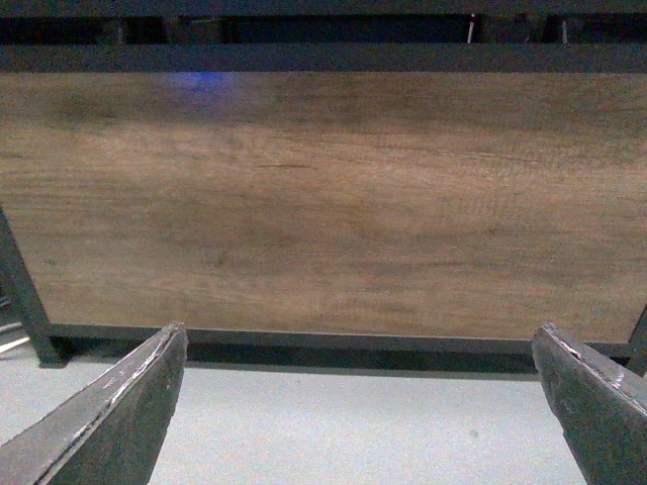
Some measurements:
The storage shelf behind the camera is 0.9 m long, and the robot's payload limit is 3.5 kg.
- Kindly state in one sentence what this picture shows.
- The picture shows two gripper fingers over a pale surface, facing a wood-grain panel set in a dark frame.
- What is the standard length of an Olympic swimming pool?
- 50 metres
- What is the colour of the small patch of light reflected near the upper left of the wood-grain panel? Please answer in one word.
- Blue
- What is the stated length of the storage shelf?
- The storage shelf is 0.9 m long.
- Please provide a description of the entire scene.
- A broad brown panel with a wood-grain finish, bordered by a dark frame, stands behind a pale, flat surface. Two dark, textured gripper fingers extend into view from the lower left and lower right. No object is held between the fingers.
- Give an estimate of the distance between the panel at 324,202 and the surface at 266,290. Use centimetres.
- 18.4 centimetres
